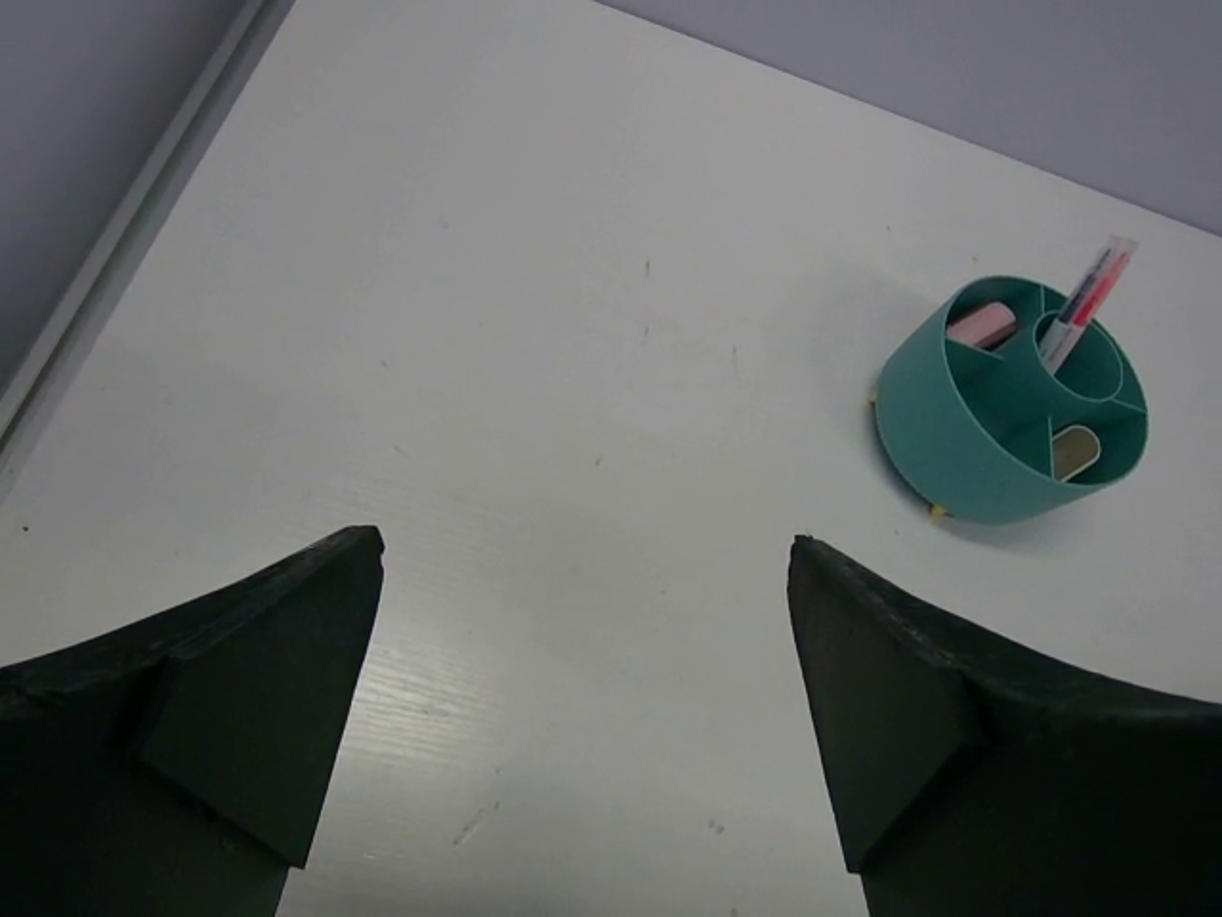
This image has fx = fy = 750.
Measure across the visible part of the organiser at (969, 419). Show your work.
Actual size ≈ 16.5 cm
Opposite edges: (925, 499), (1099, 325)
Size in pixels = sqrt((1099 - 925)^2 + (499 - 325)^2) = 246 px
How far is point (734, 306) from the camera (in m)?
0.54
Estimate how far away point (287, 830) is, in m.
0.11
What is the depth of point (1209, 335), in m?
0.66
